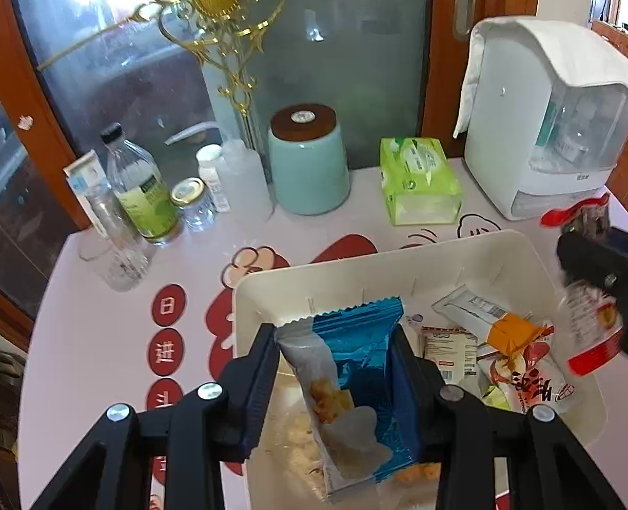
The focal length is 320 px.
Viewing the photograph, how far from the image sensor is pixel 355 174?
50.5 centimetres

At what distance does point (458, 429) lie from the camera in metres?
0.060

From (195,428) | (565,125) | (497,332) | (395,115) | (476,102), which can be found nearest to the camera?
(195,428)

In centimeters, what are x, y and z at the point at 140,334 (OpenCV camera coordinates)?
(-22.9, 10.4, 36.1)

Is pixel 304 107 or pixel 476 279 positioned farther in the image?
pixel 304 107

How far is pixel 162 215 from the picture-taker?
418mm

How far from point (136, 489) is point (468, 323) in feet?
1.068

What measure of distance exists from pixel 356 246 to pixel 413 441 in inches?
13.91

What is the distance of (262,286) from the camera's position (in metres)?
0.306

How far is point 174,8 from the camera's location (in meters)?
0.283

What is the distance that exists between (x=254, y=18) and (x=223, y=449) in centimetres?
44.6

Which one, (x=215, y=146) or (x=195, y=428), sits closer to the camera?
(x=195, y=428)

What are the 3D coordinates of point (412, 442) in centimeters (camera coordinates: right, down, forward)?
(2.5, 4.9, 6.9)

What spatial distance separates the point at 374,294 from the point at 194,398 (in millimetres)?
289

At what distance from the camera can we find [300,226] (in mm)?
447

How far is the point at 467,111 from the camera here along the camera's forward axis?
39.9 centimetres

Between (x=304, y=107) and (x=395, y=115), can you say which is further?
(x=395, y=115)

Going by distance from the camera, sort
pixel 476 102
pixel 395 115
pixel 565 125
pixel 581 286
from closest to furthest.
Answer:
1. pixel 581 286
2. pixel 565 125
3. pixel 476 102
4. pixel 395 115

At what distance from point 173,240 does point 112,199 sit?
118 millimetres

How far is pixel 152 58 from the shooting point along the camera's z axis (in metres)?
0.333

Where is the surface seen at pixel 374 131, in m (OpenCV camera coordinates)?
(0.103, -0.213, 0.509)

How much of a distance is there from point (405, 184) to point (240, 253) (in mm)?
239

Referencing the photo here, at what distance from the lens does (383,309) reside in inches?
4.27
